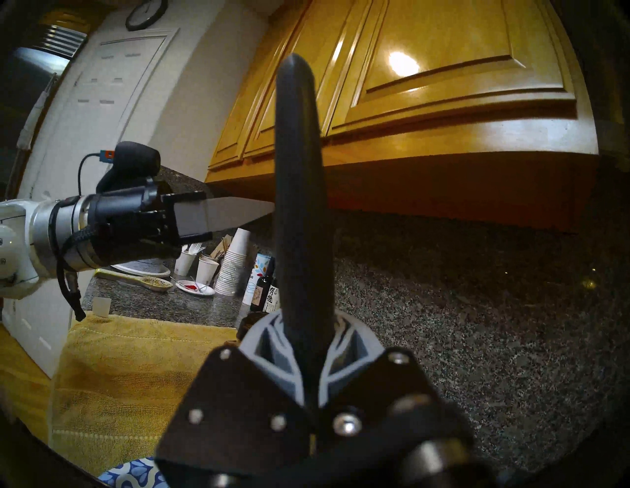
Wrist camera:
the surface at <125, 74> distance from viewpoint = 1037 mm.
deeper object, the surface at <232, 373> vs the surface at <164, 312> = The surface at <164, 312>.
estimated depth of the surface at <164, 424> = 257 mm.
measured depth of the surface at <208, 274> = 1046 mm.
